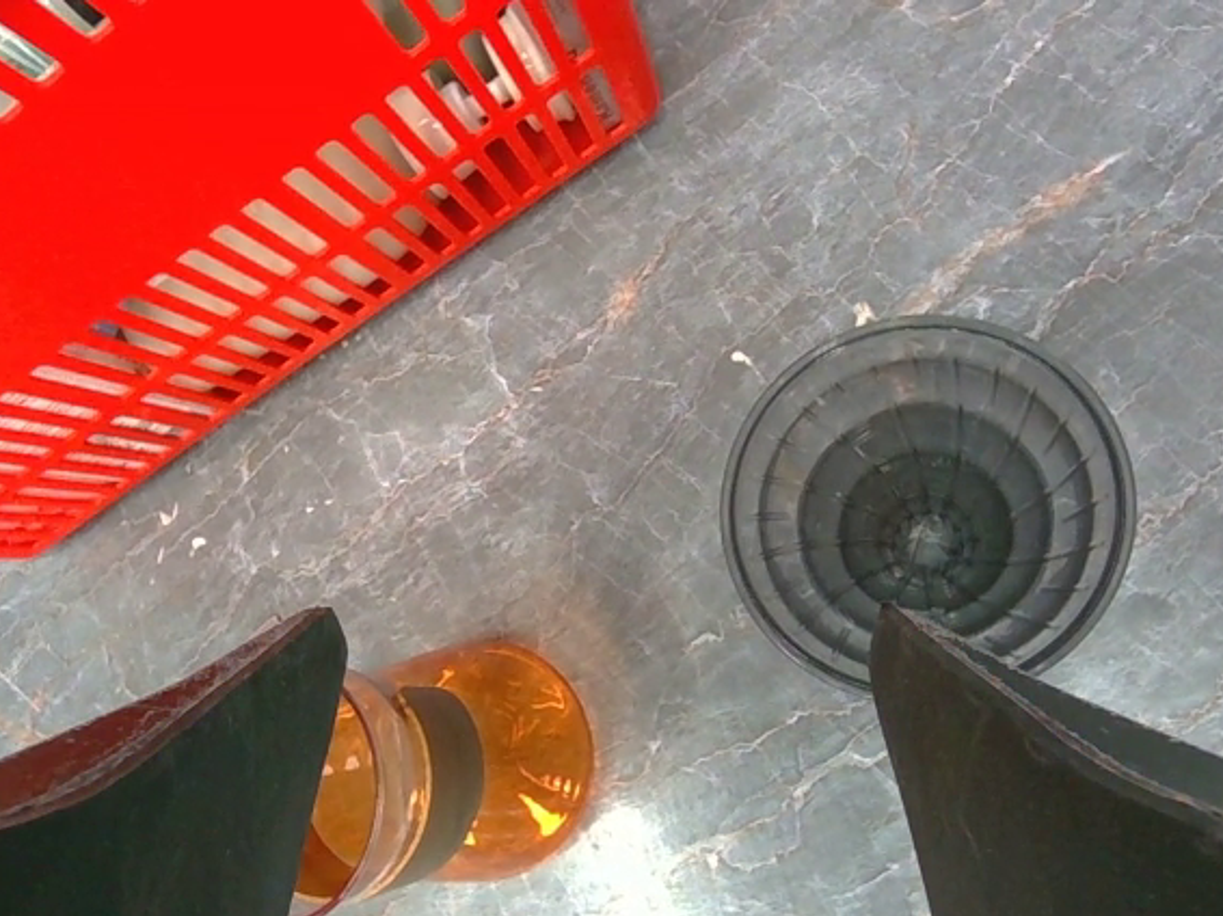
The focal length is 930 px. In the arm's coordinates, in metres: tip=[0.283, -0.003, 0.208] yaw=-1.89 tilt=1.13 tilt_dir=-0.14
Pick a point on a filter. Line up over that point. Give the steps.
Filter: at (928, 487)
Where the gripper would land: (809, 675)
Error right in the picture ~ 0.046 m
Error up in the picture ~ 0.059 m
Picture right, in the arm's axes = (cos(yaw), sin(yaw)) = (cos(-1.89), sin(-1.89)) = (-0.314, -0.949)
Picture up, in the arm's axes = (-sin(yaw), cos(yaw)) = (0.949, -0.314)
Move = error right * picture right + error up * picture up = 0.046 * (-0.314, -0.949) + 0.059 * (0.949, -0.314) = (0.042, -0.062) m
Goal = tip + move = (0.283, -0.003) + (0.042, -0.062) = (0.325, -0.065) m
Distance to move = sqrt(0.042**2 + (-0.062)**2) = 0.075 m
Lined up before the move (within 0.02 m)? 0.075 >= 0.02, so no
